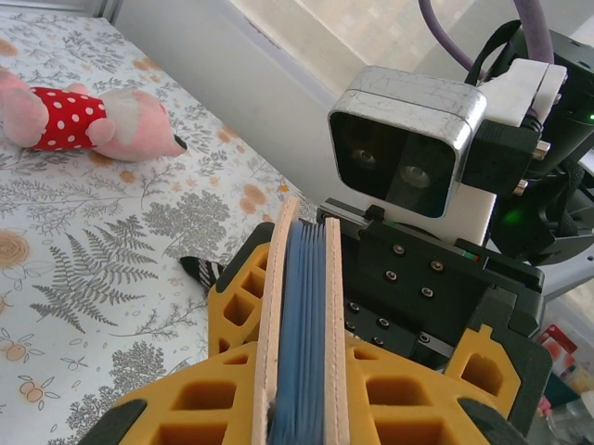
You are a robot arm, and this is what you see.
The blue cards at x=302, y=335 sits 0.067 m from the camera.
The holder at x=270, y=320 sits 0.067 m from the camera.
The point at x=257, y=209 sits 0.598 m from the camera.
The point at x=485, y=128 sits 0.105 m from the camera.
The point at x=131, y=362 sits 0.326 m from the camera.
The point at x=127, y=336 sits 0.339 m from the camera.
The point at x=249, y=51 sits 0.737 m from the camera.
